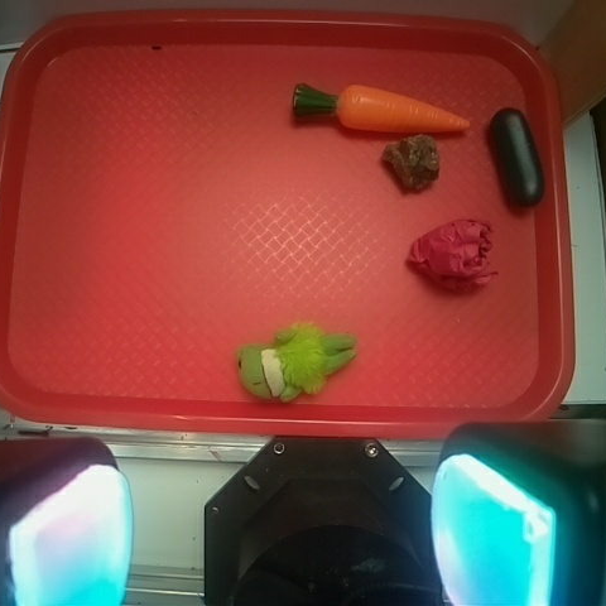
The real width of the red paper is roughly 52mm.
Between the orange-red tray and the red paper, the lens is nearest to the red paper.
The range from the camera to the green plush toy is 255mm.
From the lens, the toy carrot is about 285mm away.
